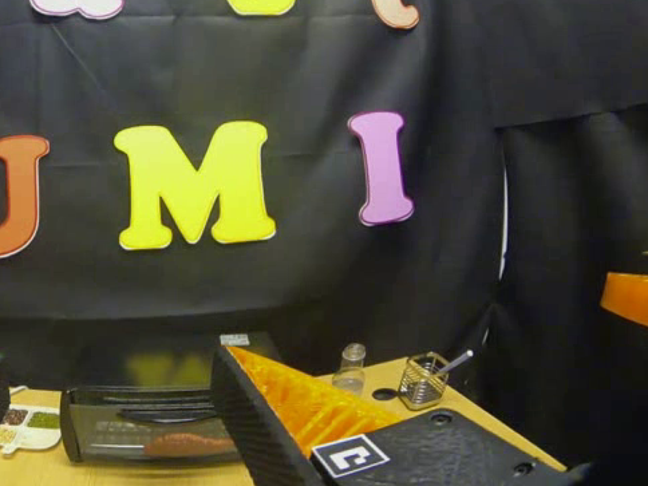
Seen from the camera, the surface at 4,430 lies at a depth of 52 cm.
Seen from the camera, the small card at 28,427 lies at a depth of 54 cm.
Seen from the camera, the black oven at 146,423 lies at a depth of 50 cm.
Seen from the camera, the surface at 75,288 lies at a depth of 74 cm.
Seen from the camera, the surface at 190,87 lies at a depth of 81 cm.
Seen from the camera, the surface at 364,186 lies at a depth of 99 cm.
